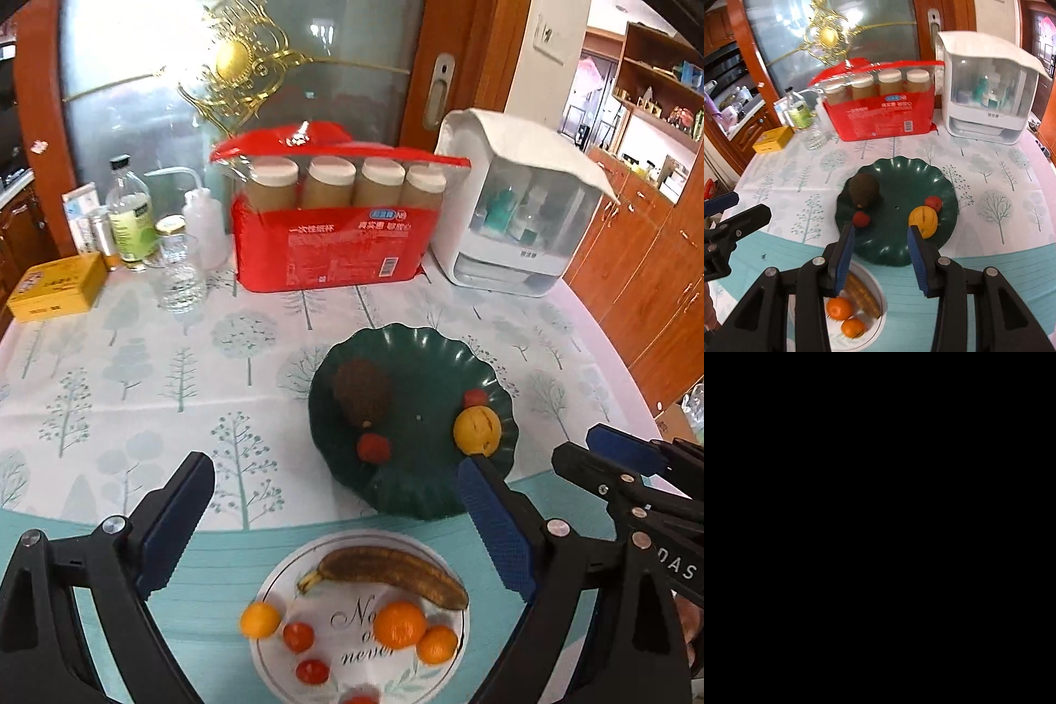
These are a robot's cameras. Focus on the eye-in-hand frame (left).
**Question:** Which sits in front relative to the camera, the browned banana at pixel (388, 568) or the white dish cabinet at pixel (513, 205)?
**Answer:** browned banana

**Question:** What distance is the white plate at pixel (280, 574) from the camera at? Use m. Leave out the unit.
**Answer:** 0.25

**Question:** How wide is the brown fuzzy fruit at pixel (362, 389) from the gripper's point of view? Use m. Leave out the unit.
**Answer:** 0.06

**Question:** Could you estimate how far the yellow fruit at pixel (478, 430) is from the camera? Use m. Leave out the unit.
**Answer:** 0.31

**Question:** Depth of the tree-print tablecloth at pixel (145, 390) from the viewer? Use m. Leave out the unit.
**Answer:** 0.35

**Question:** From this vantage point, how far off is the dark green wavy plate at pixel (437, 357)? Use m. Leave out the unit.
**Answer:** 0.41

